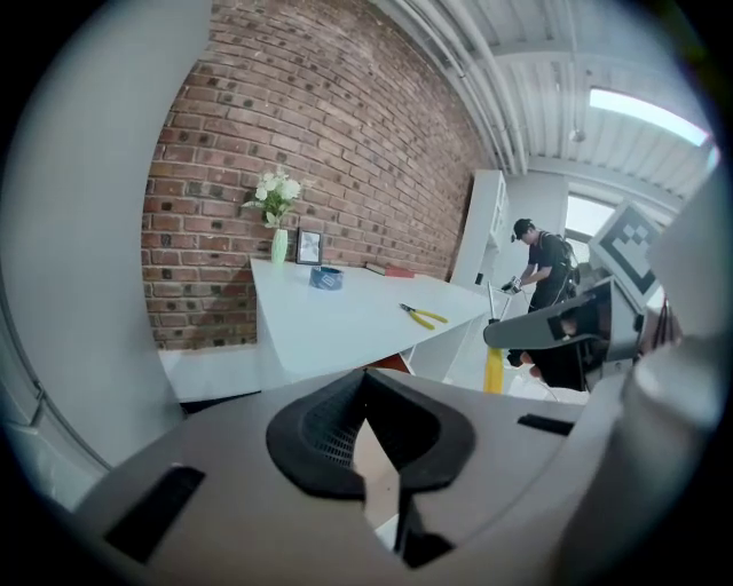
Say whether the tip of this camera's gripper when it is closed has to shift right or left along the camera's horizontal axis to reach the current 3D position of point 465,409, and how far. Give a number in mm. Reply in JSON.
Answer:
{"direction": "right", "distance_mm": 34}

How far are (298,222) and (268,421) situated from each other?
0.722m

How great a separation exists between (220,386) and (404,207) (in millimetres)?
1390

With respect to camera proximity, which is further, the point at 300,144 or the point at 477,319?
the point at 477,319

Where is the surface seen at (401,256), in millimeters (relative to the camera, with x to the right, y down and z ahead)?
(241, -228, 1151)

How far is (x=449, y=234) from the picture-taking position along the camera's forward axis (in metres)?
1.511

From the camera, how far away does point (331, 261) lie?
0.816 m

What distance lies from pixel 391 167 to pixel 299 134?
1.715 feet

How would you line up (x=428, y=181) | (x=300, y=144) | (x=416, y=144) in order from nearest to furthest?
(x=300, y=144)
(x=416, y=144)
(x=428, y=181)

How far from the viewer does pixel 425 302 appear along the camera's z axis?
20.72 inches

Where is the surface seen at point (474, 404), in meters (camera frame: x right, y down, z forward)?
(0.048, 0.050, 0.060)

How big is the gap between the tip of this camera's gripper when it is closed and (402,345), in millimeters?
164

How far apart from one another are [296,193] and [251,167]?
7.76 inches

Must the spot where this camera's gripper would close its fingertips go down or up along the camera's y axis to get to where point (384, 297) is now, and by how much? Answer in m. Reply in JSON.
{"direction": "up", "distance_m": 0.034}

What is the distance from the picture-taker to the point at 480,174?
139.2 cm

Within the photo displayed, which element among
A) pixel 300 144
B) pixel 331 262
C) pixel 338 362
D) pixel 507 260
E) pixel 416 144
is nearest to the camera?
pixel 338 362

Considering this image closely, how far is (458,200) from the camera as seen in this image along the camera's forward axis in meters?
1.449

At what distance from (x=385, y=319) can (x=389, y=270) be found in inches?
21.50

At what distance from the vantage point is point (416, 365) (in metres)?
0.992

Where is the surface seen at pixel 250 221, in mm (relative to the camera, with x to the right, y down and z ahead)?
(-418, -249, 532)

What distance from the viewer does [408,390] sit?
78mm

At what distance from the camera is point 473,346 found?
1.488 m

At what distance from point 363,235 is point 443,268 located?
111.6 cm

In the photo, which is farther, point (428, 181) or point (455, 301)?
point (428, 181)

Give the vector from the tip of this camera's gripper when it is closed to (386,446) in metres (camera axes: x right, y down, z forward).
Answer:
(0.004, 0.039, -0.029)

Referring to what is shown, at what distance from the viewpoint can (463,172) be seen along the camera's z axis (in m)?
1.361
